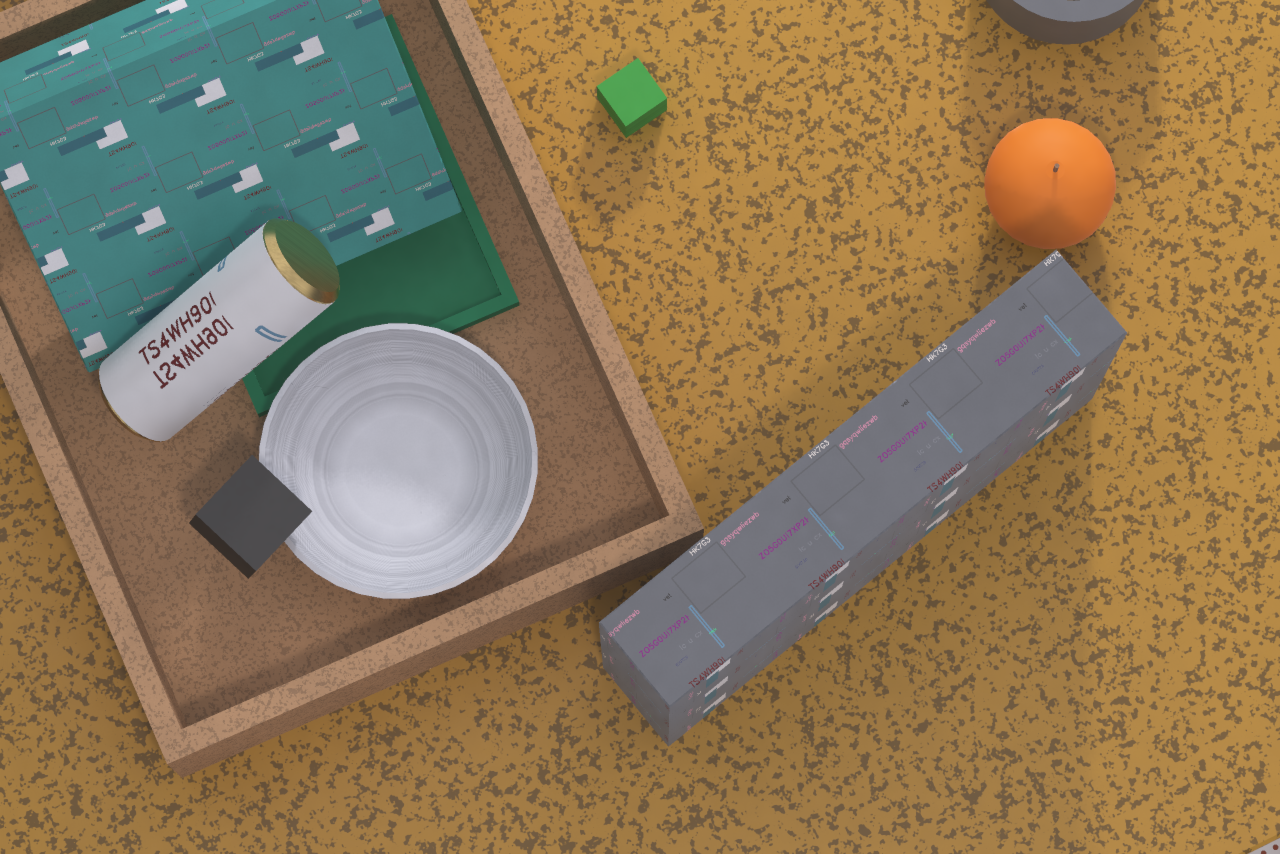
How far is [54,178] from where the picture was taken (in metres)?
2.35

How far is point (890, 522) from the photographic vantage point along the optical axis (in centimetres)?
225.2

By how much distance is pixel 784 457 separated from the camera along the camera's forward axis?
2448 millimetres

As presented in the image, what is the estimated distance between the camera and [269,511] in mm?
2358

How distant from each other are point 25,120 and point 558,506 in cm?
35.2

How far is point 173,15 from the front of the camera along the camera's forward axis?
7.719ft

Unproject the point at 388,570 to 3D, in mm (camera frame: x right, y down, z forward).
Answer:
(-132, 76, 2420)

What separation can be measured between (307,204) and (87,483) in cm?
19.6

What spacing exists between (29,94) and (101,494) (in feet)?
0.77

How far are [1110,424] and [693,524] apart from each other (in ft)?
0.80

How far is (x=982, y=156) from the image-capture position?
2.48 metres

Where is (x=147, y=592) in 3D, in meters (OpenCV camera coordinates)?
(-0.261, 0.088, 2.434)

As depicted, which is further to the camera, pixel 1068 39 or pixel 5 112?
pixel 1068 39

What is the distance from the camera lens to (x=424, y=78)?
248.1cm

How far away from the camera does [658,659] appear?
7.351 feet
